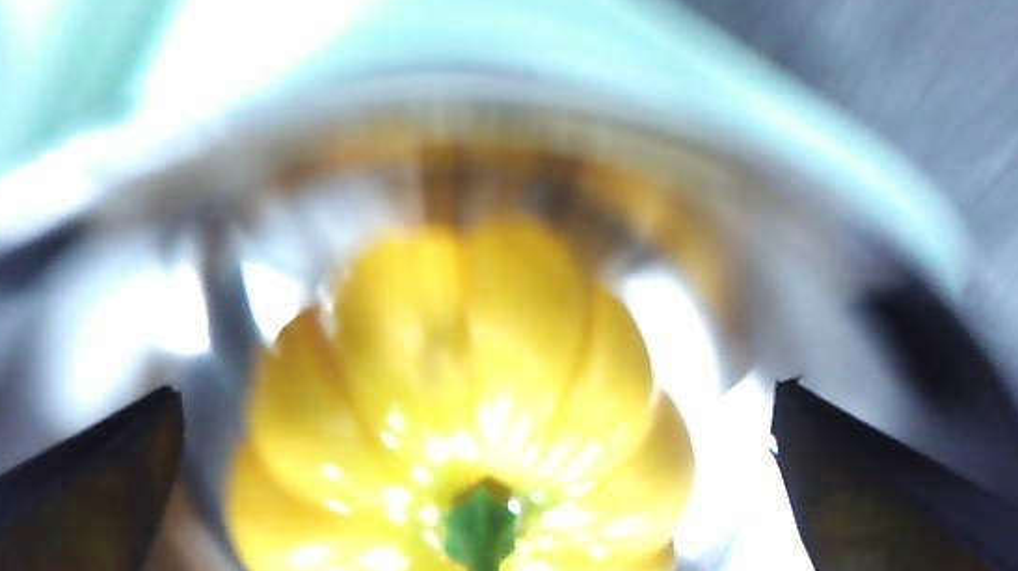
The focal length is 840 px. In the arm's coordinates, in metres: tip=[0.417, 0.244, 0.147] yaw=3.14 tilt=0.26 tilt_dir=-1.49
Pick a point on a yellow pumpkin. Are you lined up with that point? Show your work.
Yellow pumpkin: pixel (468, 462)
Spot straight below the gripper: (485, 395)
Error right in the image ≈ -0.003 m
Error up in the image ≈ -0.010 m
Image right, in the arm's axes = (cos(yaw), sin(yaw)) = (cos(3.14), sin(3.14)) = (-1.000, 0.002)
Image up, in the arm's axes = (-sin(yaw), cos(yaw)) = (-0.002, -1.000)
Move = error right · image right + error up · image up = -0.003 · (-1.000, 0.002) + (-0.010) · (-0.002, -1.000) = (0.003, 0.010) m
New position = tip + move = (0.417, 0.244) + (0.003, 0.010) = (0.420, 0.254) m
Length of the move = √(0.003² + 0.010²) = 0.010 m
Lined up (within 0.02 m)? 0.010 < 0.02, so yes
